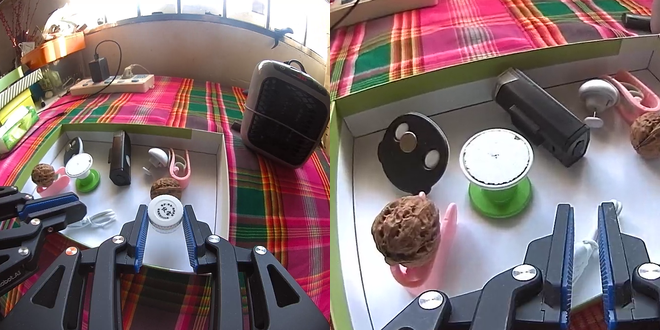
Question: Tell which is farther away: the point at 419,204 or the black cylinder located at 542,123.
Answer: the black cylinder located at 542,123

Question: I need to know which of the pink clip located at 448,230 and the white hook located at 599,96 is farther from the camera.
Answer: the white hook

Question: Of the two, the green-based spool located at 498,165 and the point at 381,57, which is closest to the camera?
Answer: the green-based spool located at 498,165

Question: Seen from the camera, which is farther off, the point at 653,322 or the black disc located at 414,153?
Answer: the black disc located at 414,153

Question: How far off is the shallow white tray located at 353,194 from whoever took this picture? In cm, please. A rough figure will do. Spell it out.
Answer: seventeen centimetres

Question: How far into the scene is the point at 418,92, counting from the camera? In cm, please. A rough figure will do. Spell it out.
Answer: eighteen centimetres

Question: The point at 625,251 and the point at 597,32: which one is nearer to the camera?
Answer: the point at 625,251

